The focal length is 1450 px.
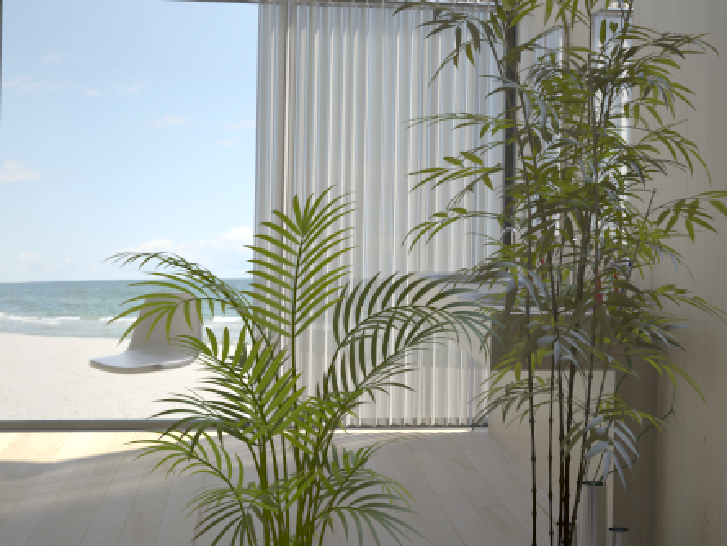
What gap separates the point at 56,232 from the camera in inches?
670

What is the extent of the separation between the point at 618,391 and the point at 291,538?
137cm

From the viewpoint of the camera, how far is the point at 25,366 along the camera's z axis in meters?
17.0

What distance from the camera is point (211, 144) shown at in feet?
56.3

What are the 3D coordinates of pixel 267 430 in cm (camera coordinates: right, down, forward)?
(-21, 34, 318)

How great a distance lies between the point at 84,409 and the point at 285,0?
36.4 feet

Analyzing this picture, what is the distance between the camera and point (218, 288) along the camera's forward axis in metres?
3.21

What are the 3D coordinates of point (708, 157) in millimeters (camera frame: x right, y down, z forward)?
(971, -323, 4004)

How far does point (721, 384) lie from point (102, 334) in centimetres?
1386

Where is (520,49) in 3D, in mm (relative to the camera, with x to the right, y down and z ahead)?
(339, -483, 3098)

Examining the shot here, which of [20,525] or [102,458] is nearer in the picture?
[20,525]

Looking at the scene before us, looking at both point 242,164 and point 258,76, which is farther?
point 242,164

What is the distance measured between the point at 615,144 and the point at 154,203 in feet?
47.0

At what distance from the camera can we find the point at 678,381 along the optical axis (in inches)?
169

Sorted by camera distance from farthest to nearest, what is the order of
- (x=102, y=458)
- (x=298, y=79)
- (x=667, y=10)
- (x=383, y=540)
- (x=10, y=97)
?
(x=10, y=97) > (x=298, y=79) > (x=102, y=458) > (x=383, y=540) > (x=667, y=10)

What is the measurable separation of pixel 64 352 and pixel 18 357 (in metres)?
0.50

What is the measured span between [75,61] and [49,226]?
1927mm

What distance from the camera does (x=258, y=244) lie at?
22.7 ft

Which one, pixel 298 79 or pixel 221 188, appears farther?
pixel 221 188

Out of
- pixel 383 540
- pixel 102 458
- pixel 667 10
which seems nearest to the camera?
pixel 667 10

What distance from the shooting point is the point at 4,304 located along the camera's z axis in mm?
16920

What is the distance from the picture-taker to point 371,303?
334cm

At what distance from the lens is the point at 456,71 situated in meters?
6.96
